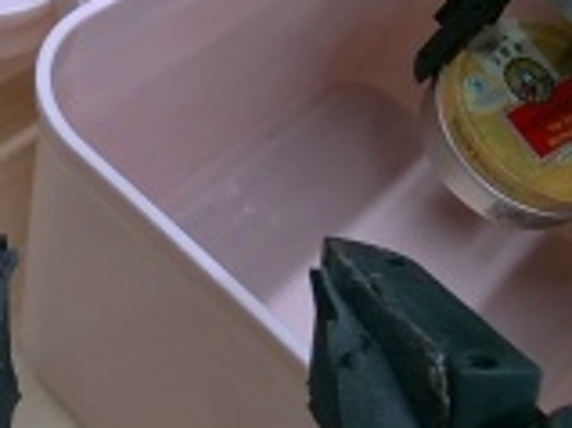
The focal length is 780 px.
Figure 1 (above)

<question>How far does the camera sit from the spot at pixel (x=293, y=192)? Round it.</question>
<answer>32 cm</answer>
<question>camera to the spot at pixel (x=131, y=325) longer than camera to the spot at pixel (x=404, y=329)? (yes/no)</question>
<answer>yes</answer>
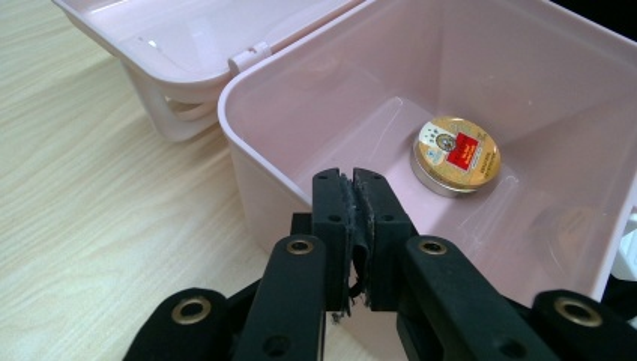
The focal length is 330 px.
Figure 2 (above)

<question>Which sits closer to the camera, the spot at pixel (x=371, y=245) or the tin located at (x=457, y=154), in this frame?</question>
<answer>the spot at pixel (x=371, y=245)</answer>
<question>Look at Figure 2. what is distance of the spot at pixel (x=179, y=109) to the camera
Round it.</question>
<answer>24 cm</answer>
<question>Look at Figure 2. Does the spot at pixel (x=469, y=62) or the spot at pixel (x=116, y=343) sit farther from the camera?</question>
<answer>the spot at pixel (x=469, y=62)</answer>
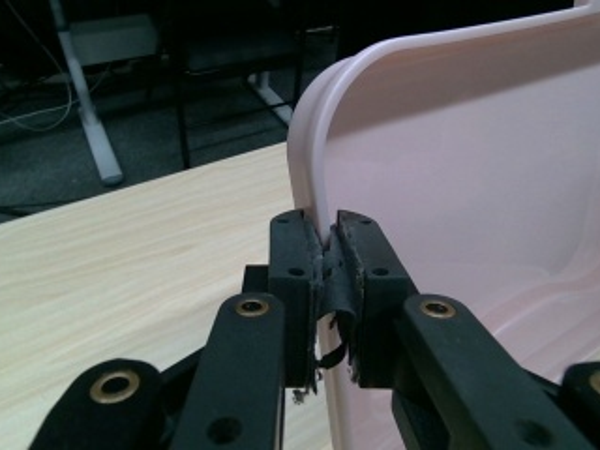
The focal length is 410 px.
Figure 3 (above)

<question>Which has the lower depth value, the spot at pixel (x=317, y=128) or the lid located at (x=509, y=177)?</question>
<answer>the spot at pixel (x=317, y=128)</answer>
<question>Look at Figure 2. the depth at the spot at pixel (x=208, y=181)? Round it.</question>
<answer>26 cm</answer>
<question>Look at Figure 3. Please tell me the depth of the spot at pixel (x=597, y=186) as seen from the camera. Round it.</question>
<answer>23 cm</answer>
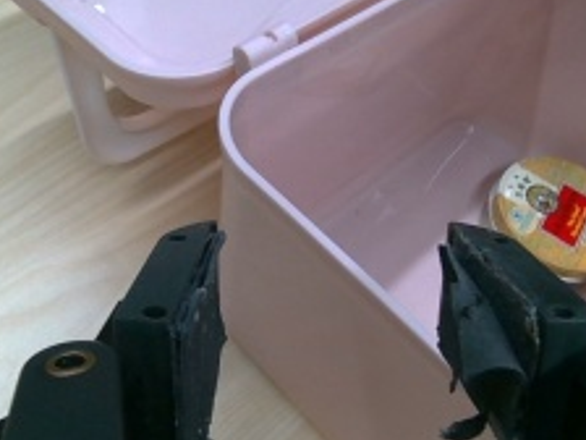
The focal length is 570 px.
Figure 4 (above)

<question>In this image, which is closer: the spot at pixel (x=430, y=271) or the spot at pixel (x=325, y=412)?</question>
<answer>the spot at pixel (x=325, y=412)</answer>
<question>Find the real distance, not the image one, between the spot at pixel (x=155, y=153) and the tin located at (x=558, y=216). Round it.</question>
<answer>21 cm</answer>
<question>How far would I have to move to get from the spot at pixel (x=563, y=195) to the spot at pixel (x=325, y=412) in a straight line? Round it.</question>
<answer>17 cm</answer>
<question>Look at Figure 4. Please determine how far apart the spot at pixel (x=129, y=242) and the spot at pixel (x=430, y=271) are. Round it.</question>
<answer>15 cm</answer>
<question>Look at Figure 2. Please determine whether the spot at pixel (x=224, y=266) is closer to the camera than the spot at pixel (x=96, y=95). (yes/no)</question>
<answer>yes</answer>
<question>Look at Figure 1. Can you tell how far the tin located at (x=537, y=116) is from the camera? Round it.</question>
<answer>28 cm</answer>
